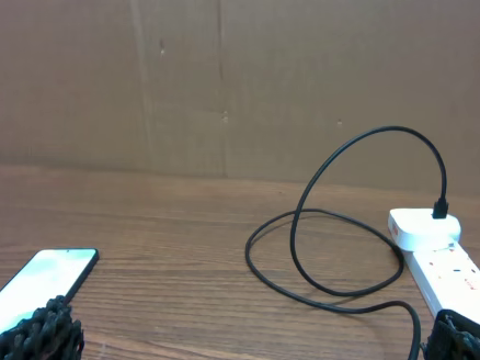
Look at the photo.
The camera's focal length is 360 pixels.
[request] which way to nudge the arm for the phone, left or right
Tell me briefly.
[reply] Should be left.
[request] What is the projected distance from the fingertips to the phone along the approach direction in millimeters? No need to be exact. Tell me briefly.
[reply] The phone: 247 millimetres.
